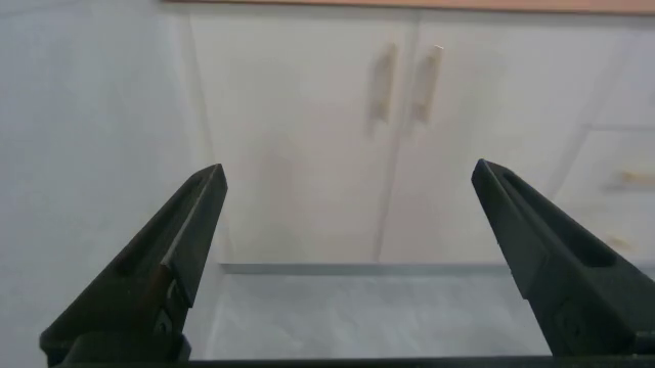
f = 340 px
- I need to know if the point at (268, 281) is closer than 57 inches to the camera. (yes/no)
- yes
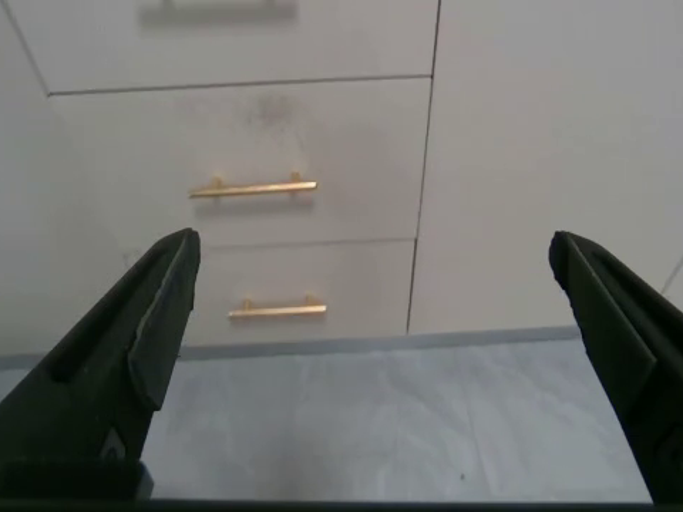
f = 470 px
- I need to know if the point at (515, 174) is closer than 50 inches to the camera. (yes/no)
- yes
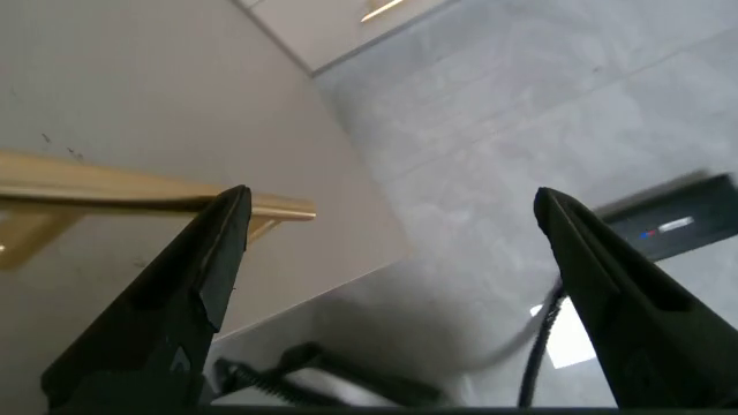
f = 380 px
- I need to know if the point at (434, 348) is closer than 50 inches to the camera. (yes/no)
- yes
